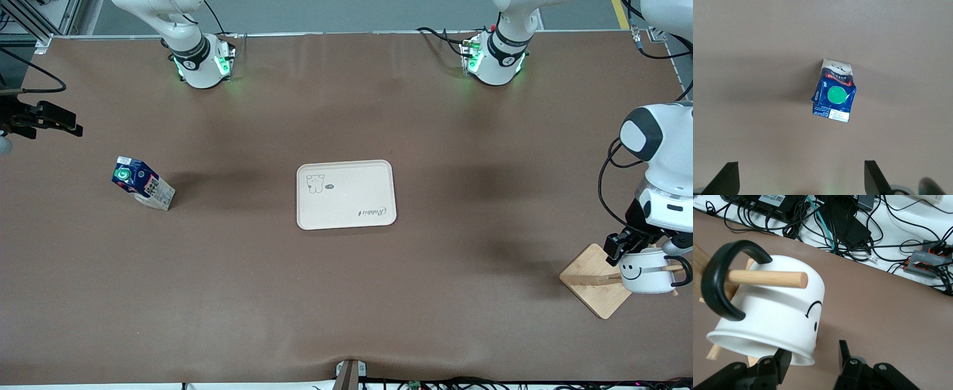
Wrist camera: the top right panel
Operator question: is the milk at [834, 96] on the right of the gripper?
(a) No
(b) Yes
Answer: b
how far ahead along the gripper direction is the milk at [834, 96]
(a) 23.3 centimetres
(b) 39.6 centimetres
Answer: a
